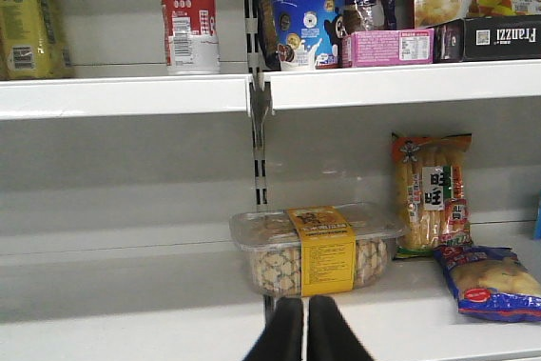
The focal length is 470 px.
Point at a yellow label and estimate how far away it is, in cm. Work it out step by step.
Position in the image: (326, 233)
Edges: (301, 253), (354, 243)
Size in pixels = √((354 − 301)² + (253 − 243)²) = 54 px
True size ≈ 7.1 cm
Distance from the camera = focal length × true size / size in pixels = 470 × 7.1 / 54 = 61.8 cm
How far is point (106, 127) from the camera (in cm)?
74.6
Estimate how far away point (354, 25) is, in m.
0.641
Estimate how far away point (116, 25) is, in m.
0.703
